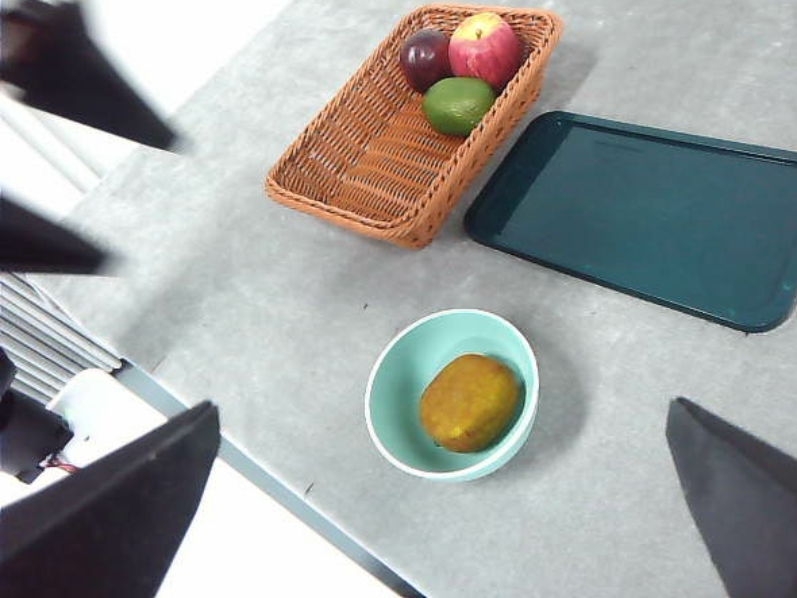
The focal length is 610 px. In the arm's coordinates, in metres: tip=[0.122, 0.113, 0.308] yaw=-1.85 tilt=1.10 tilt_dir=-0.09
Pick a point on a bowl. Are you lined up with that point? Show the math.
Bowl: pixel (442, 335)
Going straight down, the gripper lands: below the picture
Error right in the picture ≈ -0.090 m
Error up in the picture ≈ 0.196 m
Picture right, in the arm's axes = (cos(yaw), sin(yaw)) = (cos(-1.85), sin(-1.85)) = (-0.276, -0.961)
Picture up, in the arm's axes = (-sin(yaw), cos(yaw)) = (0.961, -0.276)
Move = error right × picture right + error up × picture up = -0.090 × (-0.276, -0.961) + 0.196 × (0.961, -0.276) = (0.213, 0.032) m
New position = tip + move = (0.122, 0.113) + (0.213, 0.032) = (0.335, 0.145) m
Length of the move = √(0.213² + 0.032²) = 0.215 m
Lined up (within 0.02 m)? 0.215 ≥ 0.02, so no
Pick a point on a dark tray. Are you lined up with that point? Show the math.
Dark tray: pixel (697, 226)
Going straight down, the gripper lands: below the picture
Error right in the picture ≈ 0.105 m
Error up in the picture ≈ 0.272 m
Picture right, in the arm's axes = (cos(yaw), sin(yaw)) = (cos(-1.85), sin(-1.85)) = (-0.276, -0.961)
Picture up, in the arm's axes = (-sin(yaw), cos(yaw)) = (0.961, -0.276)
Move = error right × picture right + error up × picture up = 0.105 × (-0.276, -0.961) + 0.272 × (0.961, -0.276) = (0.232, -0.176) m
New position = tip + move = (0.122, 0.113) + (0.232, -0.176) = (0.354, -0.063) m
Length of the move = √(0.232² + (-0.176)²) = 0.291 m
Lined up (within 0.02 m)? 0.291 ≥ 0.02, so no
